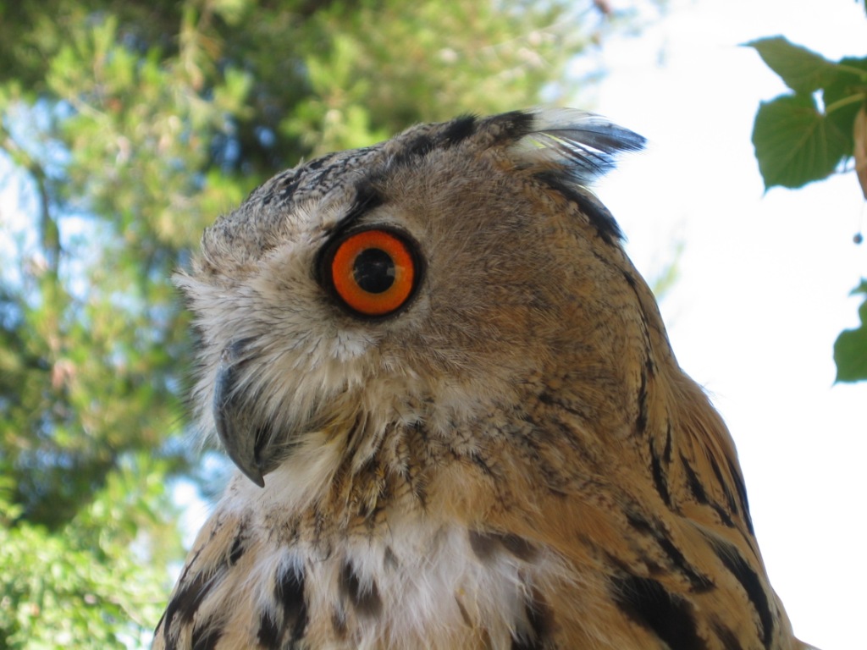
**Question:** What distance is the green leaf at 796,142 from the camera at? Measure in meters. Digits only.
**Answer:** 0.711

**Question:** Teleop here, how wide is the green leaf at 796,142 so I can set the jaws? Measure in meters. Digits only.
**Answer:** 0.055

